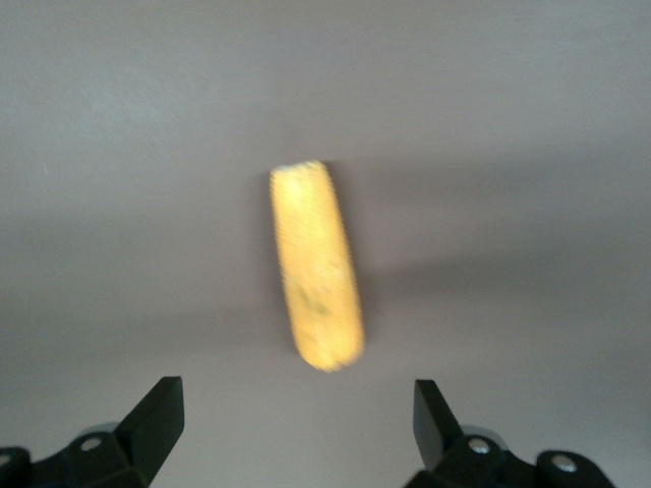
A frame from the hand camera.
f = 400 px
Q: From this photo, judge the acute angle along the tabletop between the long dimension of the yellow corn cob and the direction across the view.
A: about 80 degrees
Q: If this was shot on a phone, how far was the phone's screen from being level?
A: about 16 degrees
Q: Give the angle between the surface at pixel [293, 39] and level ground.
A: about 0 degrees
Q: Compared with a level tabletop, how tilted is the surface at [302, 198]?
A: about 10 degrees
